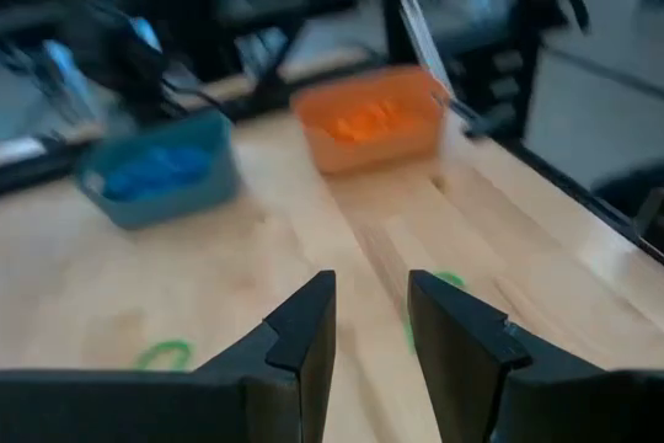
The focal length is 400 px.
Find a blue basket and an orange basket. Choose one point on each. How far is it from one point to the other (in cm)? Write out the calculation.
Blue basket: at (202, 131), depth: about 45.2 cm
Orange basket: at (371, 116), depth: about 42.7 cm
Difference across the image: about 19.1 cm
Depth difference = 45.2 - 42.7 = 2.5 cm
Distance = sqrt(difference across the image^2 + depth difference^2) = sqrt(19.1^2 + 2.5^2) = 19.3 cm
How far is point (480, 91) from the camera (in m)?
0.64
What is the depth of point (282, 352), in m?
0.06
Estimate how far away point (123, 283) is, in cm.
35.7
